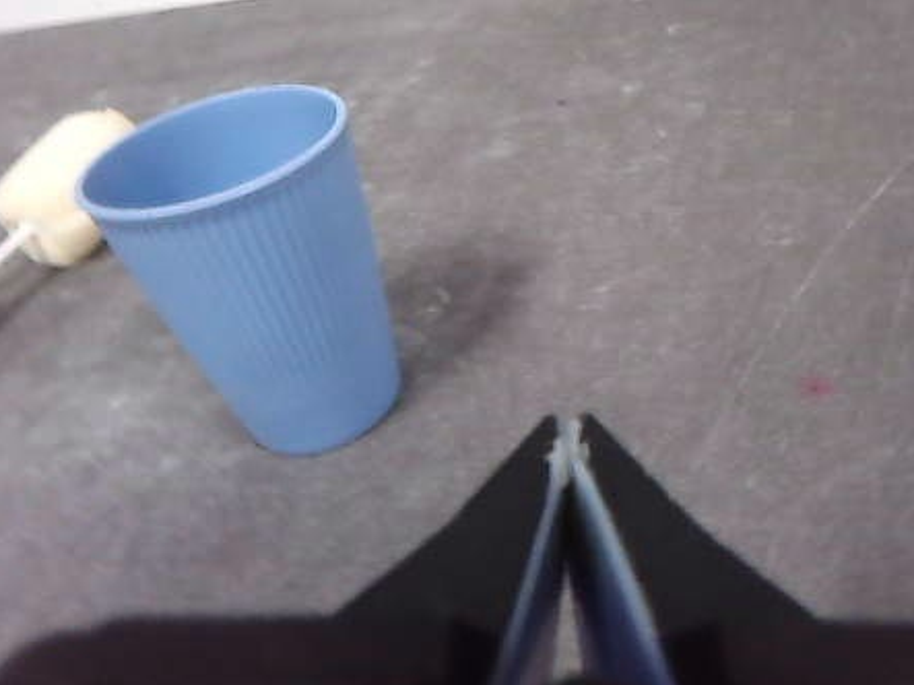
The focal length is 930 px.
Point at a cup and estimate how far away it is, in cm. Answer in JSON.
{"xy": [230, 201], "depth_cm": 25.4}
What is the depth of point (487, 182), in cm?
45.6
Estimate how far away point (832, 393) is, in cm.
29.6
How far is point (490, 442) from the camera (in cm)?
30.9
